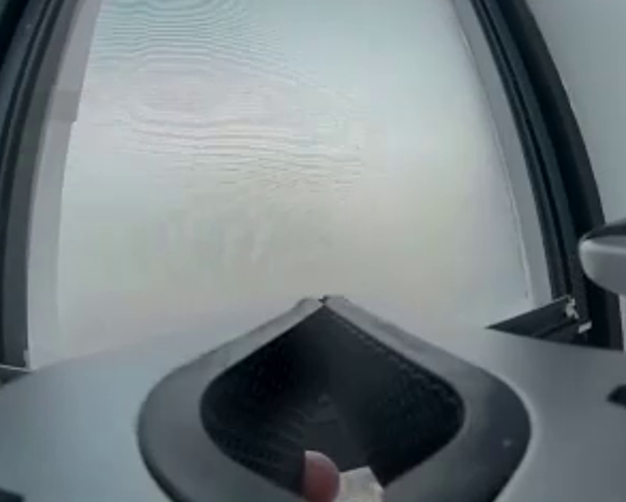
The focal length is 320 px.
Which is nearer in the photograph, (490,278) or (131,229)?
(131,229)

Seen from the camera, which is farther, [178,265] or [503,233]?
[503,233]

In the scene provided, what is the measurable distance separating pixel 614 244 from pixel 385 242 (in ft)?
1.14

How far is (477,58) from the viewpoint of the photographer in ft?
1.72

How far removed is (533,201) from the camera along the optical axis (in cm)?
48.8

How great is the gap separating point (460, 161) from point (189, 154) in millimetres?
434

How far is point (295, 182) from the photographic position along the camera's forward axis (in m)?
0.44

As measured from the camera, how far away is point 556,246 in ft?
1.52

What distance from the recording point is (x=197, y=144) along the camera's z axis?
0.41m

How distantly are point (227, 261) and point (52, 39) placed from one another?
0.42 meters

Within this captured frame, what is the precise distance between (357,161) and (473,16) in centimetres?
43.4

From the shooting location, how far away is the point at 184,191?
0.41 meters

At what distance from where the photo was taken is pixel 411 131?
48.5 centimetres

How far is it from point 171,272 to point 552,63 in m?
0.72

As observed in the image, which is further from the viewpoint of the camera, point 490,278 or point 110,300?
point 490,278

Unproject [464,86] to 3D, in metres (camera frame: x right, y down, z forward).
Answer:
(0.296, -0.300, 0.522)

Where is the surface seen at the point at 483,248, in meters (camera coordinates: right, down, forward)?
(0.278, 0.008, 0.502)

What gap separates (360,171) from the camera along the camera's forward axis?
1.511ft

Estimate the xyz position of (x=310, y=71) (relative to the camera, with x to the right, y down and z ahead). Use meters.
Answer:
(-0.004, -0.280, 0.452)

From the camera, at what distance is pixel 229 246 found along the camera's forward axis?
0.42 metres

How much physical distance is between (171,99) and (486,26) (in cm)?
60.3
